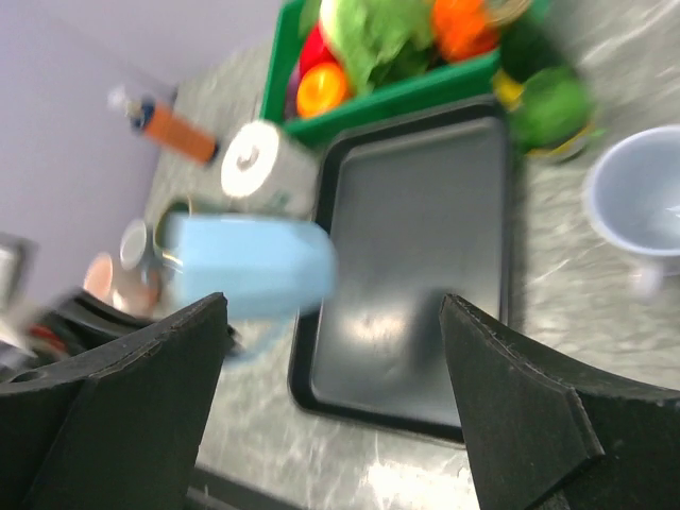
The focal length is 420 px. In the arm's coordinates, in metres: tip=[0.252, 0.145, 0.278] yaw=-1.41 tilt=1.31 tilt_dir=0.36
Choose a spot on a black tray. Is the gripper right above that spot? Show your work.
Black tray: at (414, 190)
Spot straight below the gripper: (531, 367)
Error right in the image ≈ -0.098 m
Error up in the image ≈ 0.201 m
Image right, in the arm's axes = (cos(yaw), sin(yaw)) = (cos(-1.41), sin(-1.41)) = (0.160, -0.987)
Image up, in the arm's axes = (-sin(yaw), cos(yaw)) = (0.987, 0.160)
Move = error right * image right + error up * image up = -0.098 * (0.160, -0.987) + 0.201 * (0.987, 0.160) = (0.183, 0.129) m
New position = tip + move = (0.252, 0.145) + (0.183, 0.129) = (0.435, 0.274) m
Length of the move = sqrt(0.183^2 + 0.129^2) = 0.224 m
Lined up (within 0.02 m)? 0.224 >= 0.02, so no
